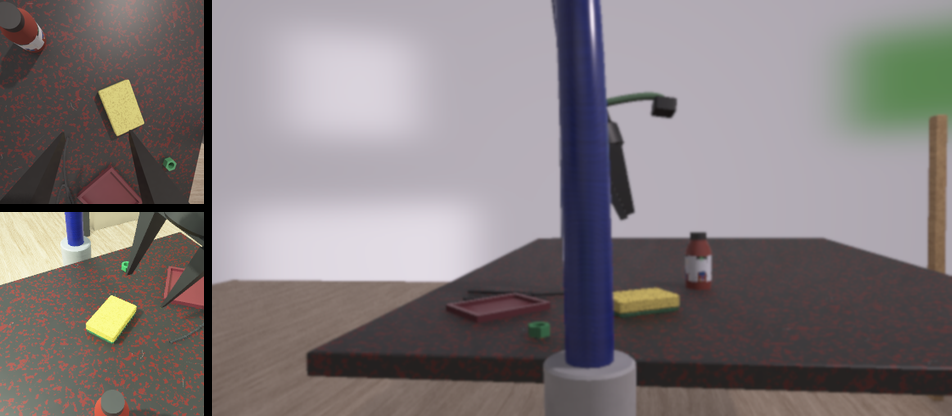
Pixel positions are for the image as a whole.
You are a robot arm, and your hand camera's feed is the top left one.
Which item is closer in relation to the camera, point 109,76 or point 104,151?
point 109,76

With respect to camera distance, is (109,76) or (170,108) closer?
(109,76)

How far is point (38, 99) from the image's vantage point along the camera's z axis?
0.292 metres

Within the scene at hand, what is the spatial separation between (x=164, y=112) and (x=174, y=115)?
2.6 centimetres

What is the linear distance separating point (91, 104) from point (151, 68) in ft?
0.510

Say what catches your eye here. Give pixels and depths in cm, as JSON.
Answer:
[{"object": "bottle", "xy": [19, 27], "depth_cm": 18.5}, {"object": "tray", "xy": [109, 190], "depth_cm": 34.1}, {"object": "nut", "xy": [170, 165], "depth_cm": 35.7}, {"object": "sponge", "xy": [121, 107], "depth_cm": 29.6}]

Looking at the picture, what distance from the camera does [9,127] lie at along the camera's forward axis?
291 millimetres

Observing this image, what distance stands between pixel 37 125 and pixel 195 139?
377mm

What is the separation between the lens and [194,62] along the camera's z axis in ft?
1.099

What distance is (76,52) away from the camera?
0.292 meters

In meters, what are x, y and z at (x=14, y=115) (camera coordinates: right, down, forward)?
(-0.169, 0.027, 0.290)

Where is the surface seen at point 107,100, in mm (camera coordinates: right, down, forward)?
(12, -3, 290)

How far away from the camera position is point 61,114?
0.995 ft

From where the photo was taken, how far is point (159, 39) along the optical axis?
1.032 ft

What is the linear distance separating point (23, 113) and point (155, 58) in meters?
0.299

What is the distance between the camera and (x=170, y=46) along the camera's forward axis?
320 mm

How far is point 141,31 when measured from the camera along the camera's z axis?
0.306m
